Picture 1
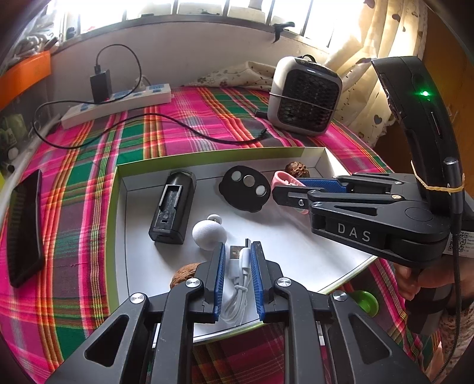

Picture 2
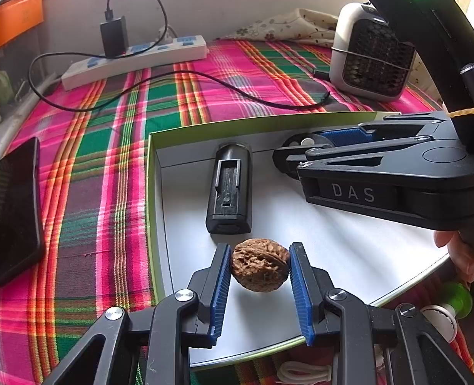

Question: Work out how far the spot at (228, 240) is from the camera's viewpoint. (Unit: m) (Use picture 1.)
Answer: About 0.149 m

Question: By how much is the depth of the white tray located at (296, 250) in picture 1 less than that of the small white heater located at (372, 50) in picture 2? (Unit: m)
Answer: 0.072 m

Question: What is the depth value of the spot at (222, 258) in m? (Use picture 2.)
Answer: About 0.107 m

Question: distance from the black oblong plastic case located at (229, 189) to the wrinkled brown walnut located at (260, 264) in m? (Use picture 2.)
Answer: About 0.054 m

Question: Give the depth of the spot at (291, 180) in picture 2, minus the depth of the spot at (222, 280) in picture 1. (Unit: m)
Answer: 0.089 m

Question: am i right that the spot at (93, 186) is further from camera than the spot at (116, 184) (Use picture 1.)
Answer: Yes

